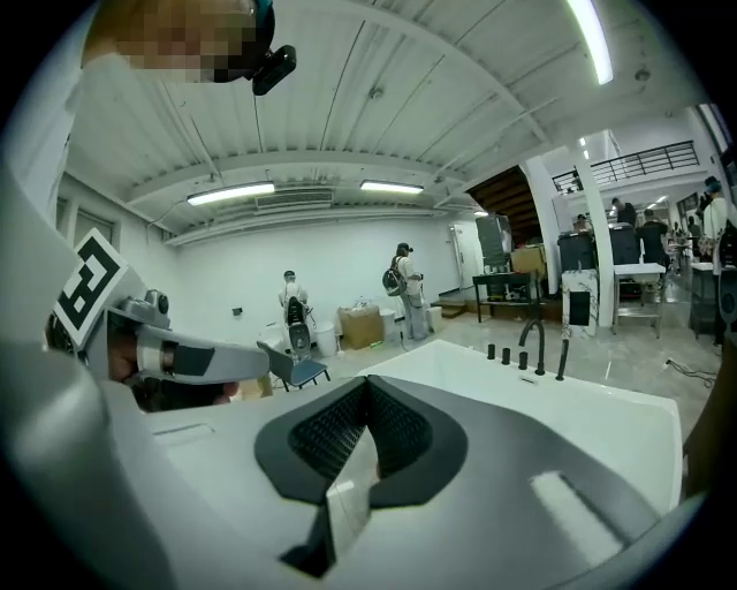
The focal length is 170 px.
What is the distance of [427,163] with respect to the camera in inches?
96.33

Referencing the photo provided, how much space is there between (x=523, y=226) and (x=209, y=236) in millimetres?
6937

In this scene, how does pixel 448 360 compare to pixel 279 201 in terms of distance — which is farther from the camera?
pixel 279 201

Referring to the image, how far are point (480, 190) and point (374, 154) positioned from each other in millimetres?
2711

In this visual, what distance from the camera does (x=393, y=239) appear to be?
13.371ft

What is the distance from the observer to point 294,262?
327.8 cm

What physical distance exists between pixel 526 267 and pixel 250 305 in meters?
4.963

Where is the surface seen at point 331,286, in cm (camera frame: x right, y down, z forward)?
(-73.1, -7.7, 353.7)

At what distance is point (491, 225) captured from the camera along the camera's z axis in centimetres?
290.0

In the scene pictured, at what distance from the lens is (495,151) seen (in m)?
2.043

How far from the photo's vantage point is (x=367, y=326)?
2941 millimetres

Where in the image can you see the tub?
(553, 405)

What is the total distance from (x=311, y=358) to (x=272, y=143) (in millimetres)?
3145

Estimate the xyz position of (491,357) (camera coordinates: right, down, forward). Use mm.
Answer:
(727, 396, 857)

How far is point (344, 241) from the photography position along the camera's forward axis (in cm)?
364.8

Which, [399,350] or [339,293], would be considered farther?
[339,293]

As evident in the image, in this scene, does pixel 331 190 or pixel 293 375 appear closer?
pixel 293 375

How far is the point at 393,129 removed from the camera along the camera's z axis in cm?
166.6
